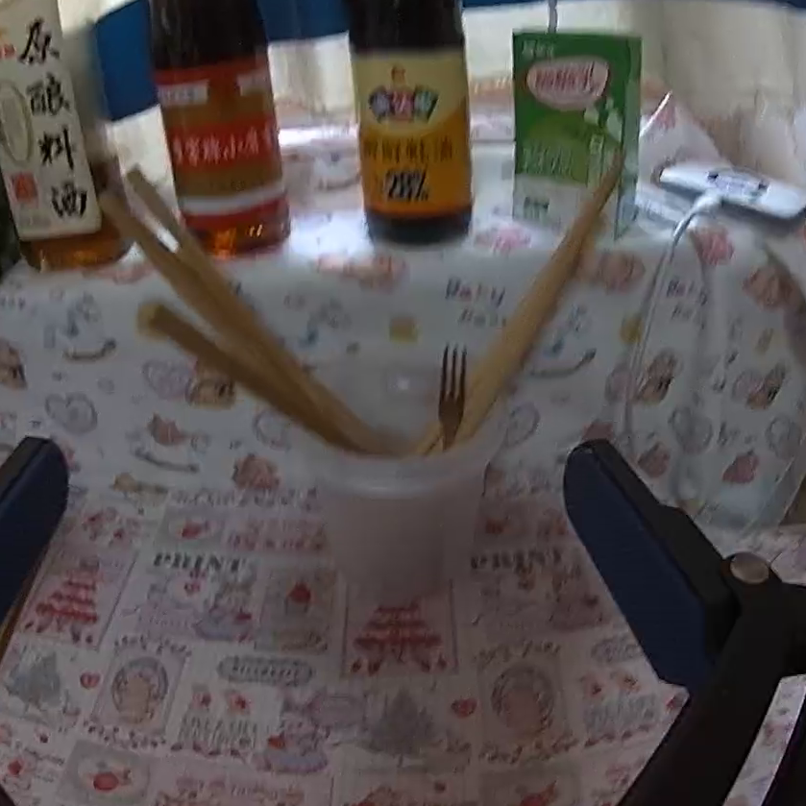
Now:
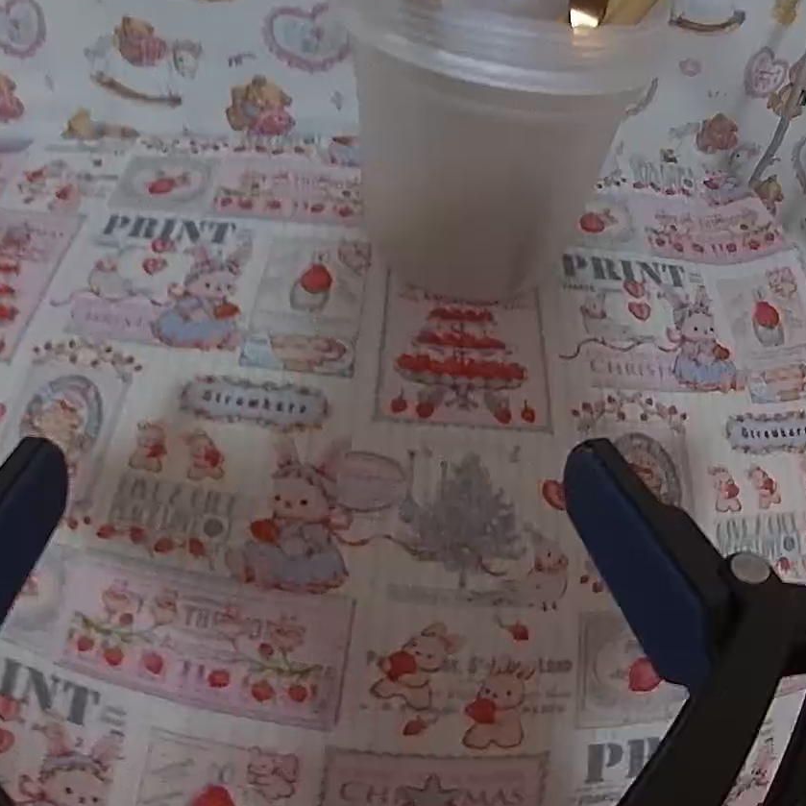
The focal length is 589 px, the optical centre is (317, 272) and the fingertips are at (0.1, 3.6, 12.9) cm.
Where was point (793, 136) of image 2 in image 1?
[665, 413]
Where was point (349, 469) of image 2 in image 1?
[327, 705]
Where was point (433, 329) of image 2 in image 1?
[378, 619]
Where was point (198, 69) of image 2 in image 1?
[208, 450]
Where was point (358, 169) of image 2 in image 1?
[326, 514]
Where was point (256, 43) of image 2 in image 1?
[248, 434]
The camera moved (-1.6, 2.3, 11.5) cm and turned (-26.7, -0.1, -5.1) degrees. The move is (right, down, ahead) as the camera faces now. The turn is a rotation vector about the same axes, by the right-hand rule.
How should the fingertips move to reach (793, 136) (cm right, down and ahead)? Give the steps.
In image 1: (665, 413)
Lens distortion: too large to triangulate
Estimated depth ≈ 21.3 cm
Right of the camera ≈ 23.4 cm
Down from the camera ≈ -6.7 cm
From the fingertips = (right, down, depth) - fingertips = (23.4, -6.7, 21.3) - (0.1, 3.6, 12.9) = (23.3, -10.3, 8.4) cm
If I closed now, would that point be between the fingertips? no
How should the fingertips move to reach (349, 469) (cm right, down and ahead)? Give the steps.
In image 1: (327, 705)
Lens distortion: too large to triangulate
Estimated depth ≈ 15.4 cm
Right of the camera ≈ 0.9 cm
Down from the camera ≈ 5.4 cm
From the fingertips = (right, down, depth) - fingertips = (0.9, 5.4, 15.4) - (0.1, 3.6, 12.9) = (0.8, 1.8, 2.5) cm
If I closed now, would that point be between the fingertips? no
